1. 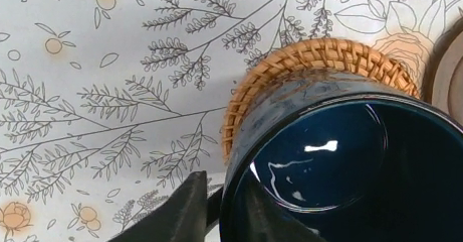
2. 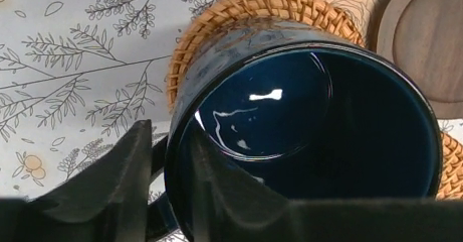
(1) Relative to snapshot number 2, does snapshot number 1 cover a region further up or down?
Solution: up
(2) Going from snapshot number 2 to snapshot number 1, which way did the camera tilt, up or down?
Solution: up
